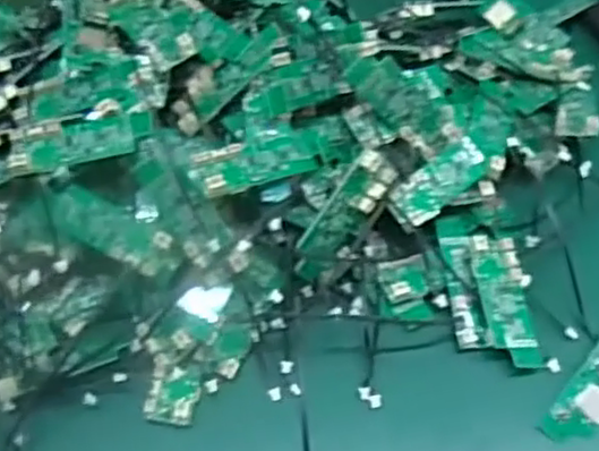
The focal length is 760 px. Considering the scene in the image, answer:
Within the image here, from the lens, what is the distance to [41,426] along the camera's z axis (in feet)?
1.19

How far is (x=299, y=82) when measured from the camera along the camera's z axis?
0.39 meters

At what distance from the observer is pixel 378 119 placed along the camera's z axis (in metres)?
0.40

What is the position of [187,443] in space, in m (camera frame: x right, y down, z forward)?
(-0.054, 0.105, 0.366)

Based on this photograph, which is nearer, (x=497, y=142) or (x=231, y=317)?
(x=231, y=317)

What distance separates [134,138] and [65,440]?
0.491ft

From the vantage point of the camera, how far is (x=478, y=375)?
1.268ft

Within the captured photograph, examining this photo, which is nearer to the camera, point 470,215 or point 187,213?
point 187,213

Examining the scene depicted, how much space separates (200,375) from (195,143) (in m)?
0.12

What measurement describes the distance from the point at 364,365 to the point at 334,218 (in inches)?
2.94

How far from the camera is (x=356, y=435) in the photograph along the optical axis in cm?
36.7

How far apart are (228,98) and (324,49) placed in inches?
2.19

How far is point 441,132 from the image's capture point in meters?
0.40

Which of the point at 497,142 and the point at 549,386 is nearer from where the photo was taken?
the point at 549,386

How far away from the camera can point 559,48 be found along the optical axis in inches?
18.94

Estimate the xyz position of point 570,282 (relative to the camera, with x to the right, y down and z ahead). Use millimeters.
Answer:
(138, 29, 399)

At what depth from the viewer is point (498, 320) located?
38.7 centimetres

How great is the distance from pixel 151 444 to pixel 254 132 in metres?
0.16

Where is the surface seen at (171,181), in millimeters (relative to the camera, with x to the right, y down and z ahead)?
(-62, -21, 364)

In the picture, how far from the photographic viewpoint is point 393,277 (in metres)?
0.40

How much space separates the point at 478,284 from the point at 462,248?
21mm
